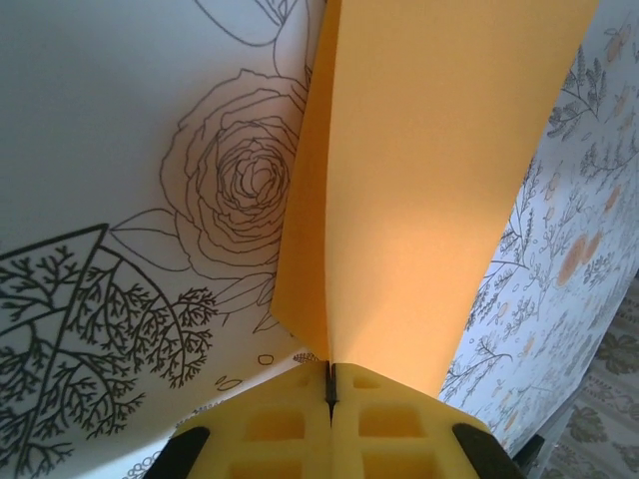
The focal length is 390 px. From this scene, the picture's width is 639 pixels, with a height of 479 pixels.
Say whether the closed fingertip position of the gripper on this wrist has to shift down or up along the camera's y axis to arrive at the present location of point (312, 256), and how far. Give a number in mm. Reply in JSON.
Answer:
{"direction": "up", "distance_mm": 31}

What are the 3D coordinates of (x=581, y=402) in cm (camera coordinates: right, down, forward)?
(42.4, 26.7, 63.1)

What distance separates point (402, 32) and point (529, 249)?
15.1cm

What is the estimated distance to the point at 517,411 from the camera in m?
0.34

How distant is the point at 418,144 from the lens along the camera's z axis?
0.10 m

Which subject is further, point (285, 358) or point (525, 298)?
point (525, 298)

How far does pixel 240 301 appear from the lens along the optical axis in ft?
0.28

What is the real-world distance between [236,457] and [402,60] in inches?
3.29

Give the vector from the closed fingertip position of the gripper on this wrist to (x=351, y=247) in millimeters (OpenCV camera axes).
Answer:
(5, -32, 1)

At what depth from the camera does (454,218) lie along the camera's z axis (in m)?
0.13

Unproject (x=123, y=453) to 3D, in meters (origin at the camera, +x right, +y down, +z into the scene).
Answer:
(-0.041, 0.044, 0.079)

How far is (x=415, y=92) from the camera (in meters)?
0.09

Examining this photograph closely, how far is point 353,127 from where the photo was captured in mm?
82

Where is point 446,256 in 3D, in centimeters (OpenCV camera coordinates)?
(4.3, 0.6, 13.4)

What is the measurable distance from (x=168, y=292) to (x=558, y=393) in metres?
0.54

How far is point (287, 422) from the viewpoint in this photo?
0.07 m

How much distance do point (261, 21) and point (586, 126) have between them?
0.18 m

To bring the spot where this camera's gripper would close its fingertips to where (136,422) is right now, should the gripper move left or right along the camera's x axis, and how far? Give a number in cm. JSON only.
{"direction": "left", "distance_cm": 4.0}

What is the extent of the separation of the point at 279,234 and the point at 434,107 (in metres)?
0.05

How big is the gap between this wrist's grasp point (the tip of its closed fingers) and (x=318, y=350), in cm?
0.9

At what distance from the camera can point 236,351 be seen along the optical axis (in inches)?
3.52

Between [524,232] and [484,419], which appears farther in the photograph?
[484,419]

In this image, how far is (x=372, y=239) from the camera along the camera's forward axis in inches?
3.93

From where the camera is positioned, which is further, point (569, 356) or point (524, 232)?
point (569, 356)

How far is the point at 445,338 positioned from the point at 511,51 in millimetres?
106

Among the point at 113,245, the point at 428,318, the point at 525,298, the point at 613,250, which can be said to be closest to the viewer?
the point at 113,245

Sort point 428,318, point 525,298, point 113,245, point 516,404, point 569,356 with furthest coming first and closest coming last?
1. point 569,356
2. point 516,404
3. point 525,298
4. point 428,318
5. point 113,245
